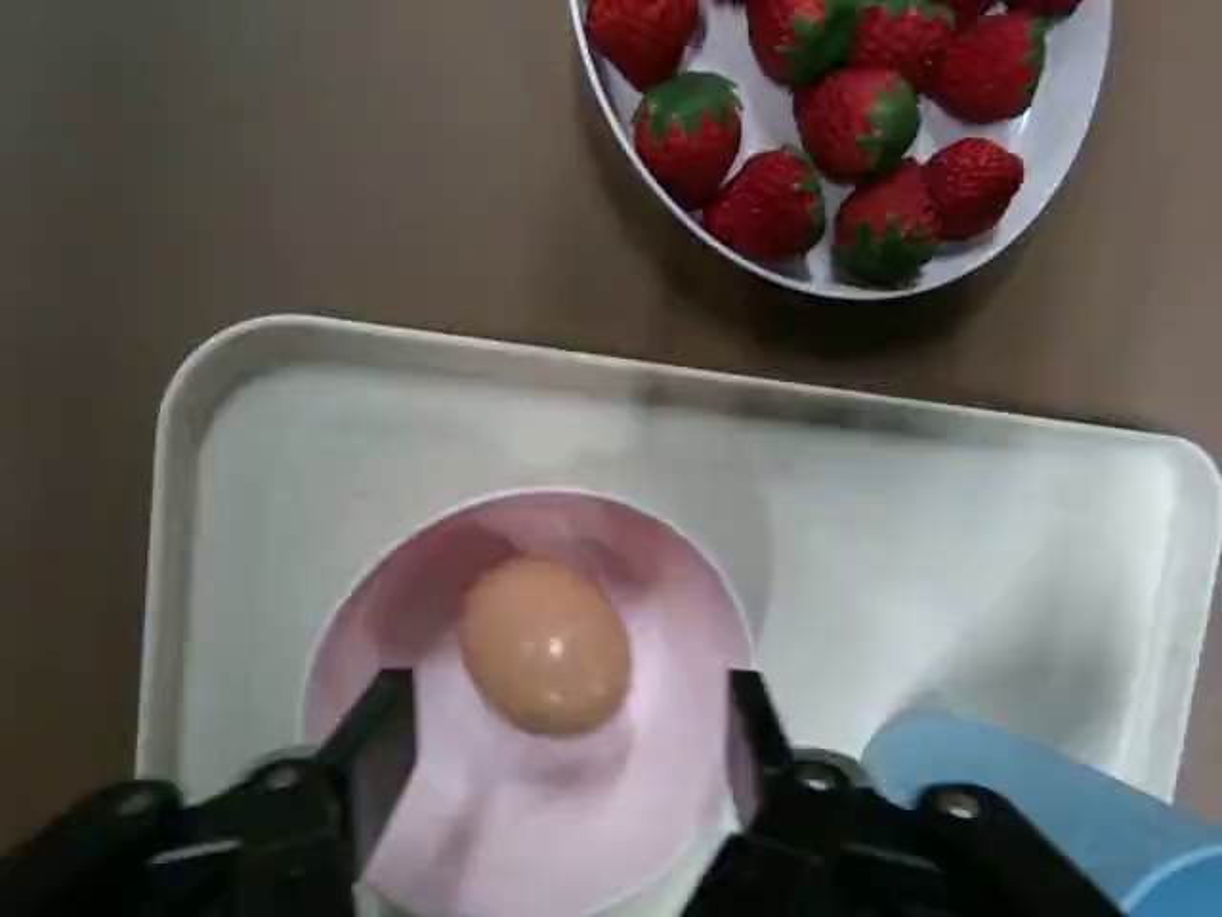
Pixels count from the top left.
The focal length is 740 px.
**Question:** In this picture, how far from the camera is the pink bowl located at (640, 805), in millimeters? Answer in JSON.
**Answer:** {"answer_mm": 227}

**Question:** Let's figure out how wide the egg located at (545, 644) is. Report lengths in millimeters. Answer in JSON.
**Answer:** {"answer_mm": 46}

